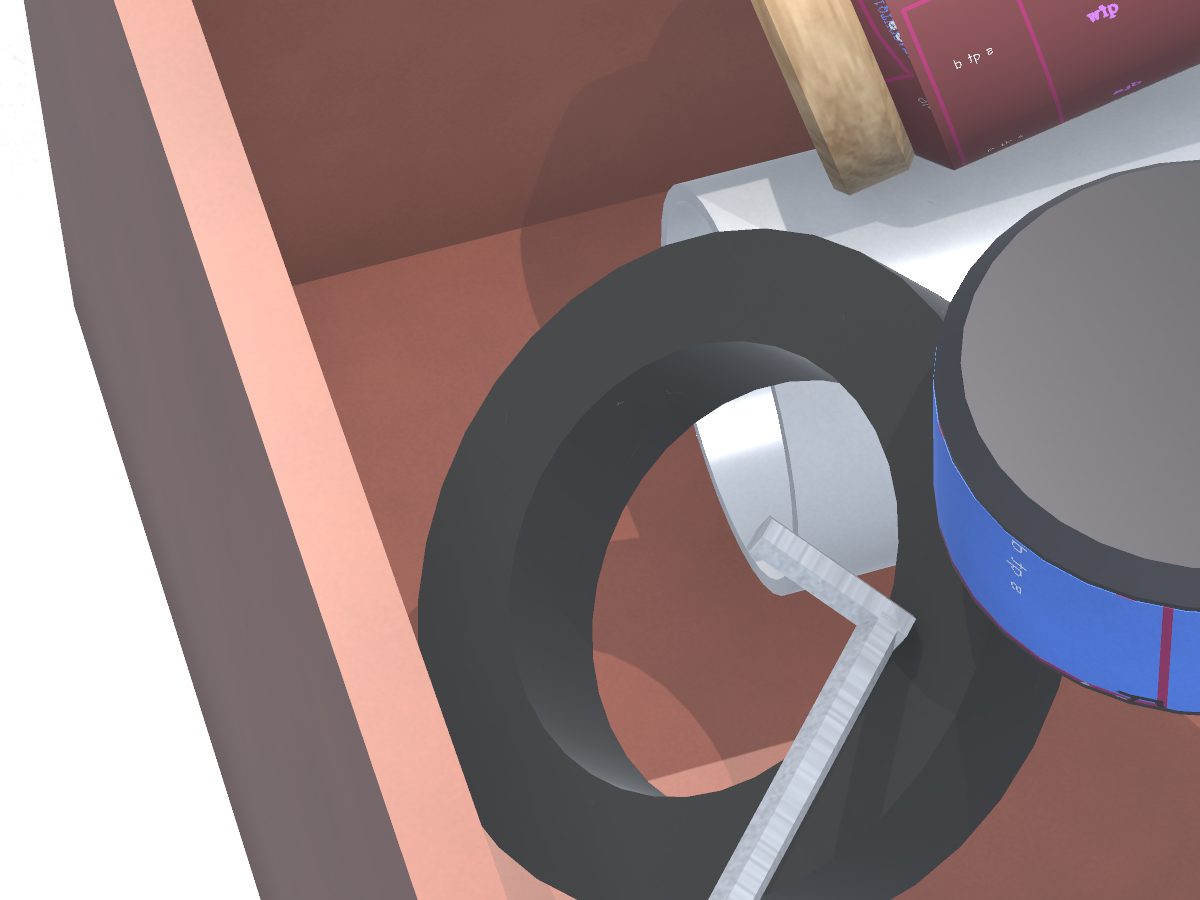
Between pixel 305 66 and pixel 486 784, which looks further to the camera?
pixel 305 66

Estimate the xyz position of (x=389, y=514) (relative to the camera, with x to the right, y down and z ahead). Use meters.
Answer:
(-0.041, 0.012, 0.834)

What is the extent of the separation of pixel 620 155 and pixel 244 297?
0.917 feet

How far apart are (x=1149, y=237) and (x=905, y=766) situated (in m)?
0.09

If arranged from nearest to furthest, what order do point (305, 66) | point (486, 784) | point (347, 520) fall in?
point (347, 520)
point (486, 784)
point (305, 66)

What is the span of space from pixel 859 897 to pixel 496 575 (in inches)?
3.38

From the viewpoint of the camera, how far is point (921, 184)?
75.3 cm

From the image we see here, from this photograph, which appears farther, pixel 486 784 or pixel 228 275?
pixel 486 784

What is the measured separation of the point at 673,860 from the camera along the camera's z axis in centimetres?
68.9

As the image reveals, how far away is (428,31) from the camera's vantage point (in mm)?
816

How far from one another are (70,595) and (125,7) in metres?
0.23

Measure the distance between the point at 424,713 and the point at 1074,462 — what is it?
11.9cm

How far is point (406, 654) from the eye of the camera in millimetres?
561

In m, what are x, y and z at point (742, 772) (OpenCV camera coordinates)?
(0.026, 0.060, 0.802)

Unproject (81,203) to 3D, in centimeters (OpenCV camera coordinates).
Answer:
(-9.3, -4.4, 77.9)

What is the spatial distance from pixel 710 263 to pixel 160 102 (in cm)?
13.1

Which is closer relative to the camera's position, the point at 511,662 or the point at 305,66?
the point at 511,662

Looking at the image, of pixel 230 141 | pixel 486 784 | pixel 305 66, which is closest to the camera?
pixel 230 141

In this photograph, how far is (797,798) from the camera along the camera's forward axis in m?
0.65

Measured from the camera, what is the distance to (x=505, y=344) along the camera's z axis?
85.8 centimetres

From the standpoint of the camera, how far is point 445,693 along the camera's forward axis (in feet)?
2.38

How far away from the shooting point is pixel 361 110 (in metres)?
0.83

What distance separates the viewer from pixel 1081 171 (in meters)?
0.75
